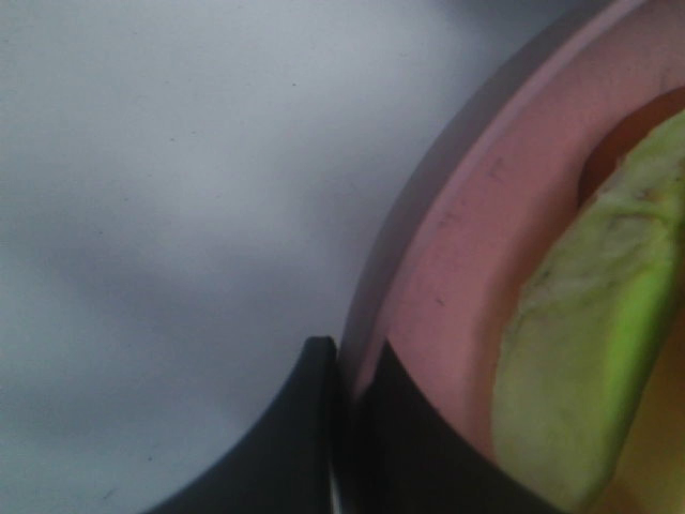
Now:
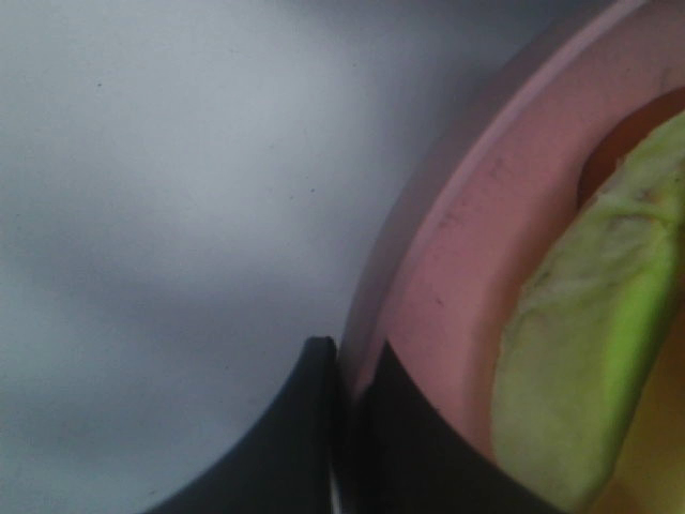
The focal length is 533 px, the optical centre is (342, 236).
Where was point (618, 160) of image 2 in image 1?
moved
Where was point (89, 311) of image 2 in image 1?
[270, 277]
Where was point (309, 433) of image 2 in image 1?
on the gripper
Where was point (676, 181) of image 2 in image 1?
moved
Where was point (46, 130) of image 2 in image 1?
[255, 117]
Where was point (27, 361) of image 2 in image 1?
[218, 320]
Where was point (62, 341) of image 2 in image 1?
[247, 303]
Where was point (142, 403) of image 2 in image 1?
hidden
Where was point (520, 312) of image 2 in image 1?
moved
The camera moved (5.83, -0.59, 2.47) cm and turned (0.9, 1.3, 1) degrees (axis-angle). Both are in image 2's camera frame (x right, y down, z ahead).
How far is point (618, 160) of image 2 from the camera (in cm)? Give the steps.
Same point in image 1: it moved, so can't triangulate
Estimated depth: about 12.0 cm
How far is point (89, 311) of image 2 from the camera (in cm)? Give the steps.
Same point in image 1: (270, 277)
Lens distortion: small
With the camera's turn undone = (270, 277) rotated by (-0.9, -1.3, -1) degrees = (258, 287)
Parallax in x = 258 - 89 = 169 px
Pixels from centre = 258 - 342 = -84 px
Depth = (focal length * move right - pixels from centre * move ahead) / parallax = (533 * 5.83 - (-84) * 2.47) / 169 = (3107.39 - (-207.48)) / 169 = 3314.87 / 169 = 19.6 cm
